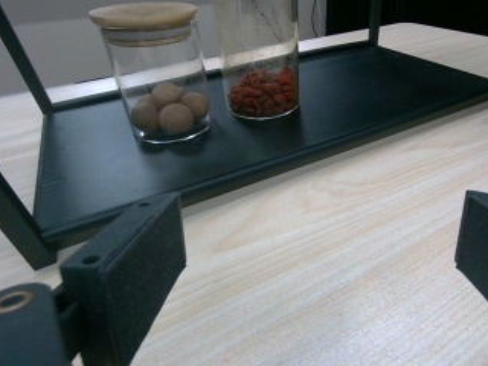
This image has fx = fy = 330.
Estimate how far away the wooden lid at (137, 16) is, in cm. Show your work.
Physical span ≈ 6.2 cm
Edge pixels: (90, 16), (194, 16)
Span in the image = 194 - 90 = 104 px
Depth = focal length × physical span / span in the image = 330 × 6.2 / 104 = 19.7 cm
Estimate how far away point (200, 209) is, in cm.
20.0
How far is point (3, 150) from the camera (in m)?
0.271
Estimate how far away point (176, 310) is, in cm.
14.5
